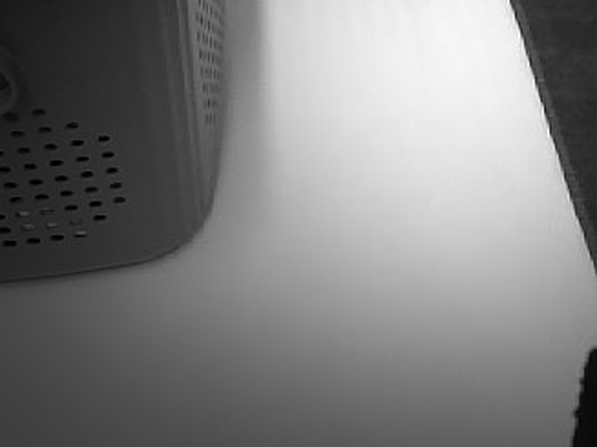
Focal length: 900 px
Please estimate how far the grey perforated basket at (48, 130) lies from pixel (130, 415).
roughly 12.9 centimetres
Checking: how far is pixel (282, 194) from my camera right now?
roughly 46.6 centimetres
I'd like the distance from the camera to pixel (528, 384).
roughly 40.0 centimetres
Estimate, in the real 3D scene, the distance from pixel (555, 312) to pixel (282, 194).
roughly 14.6 centimetres
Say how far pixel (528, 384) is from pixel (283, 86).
roughly 21.7 centimetres
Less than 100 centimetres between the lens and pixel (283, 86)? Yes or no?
yes
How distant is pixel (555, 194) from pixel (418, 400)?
roughly 14.0 centimetres
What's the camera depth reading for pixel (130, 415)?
roughly 39.1 centimetres
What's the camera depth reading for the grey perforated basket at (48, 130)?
roughly 34.7 centimetres
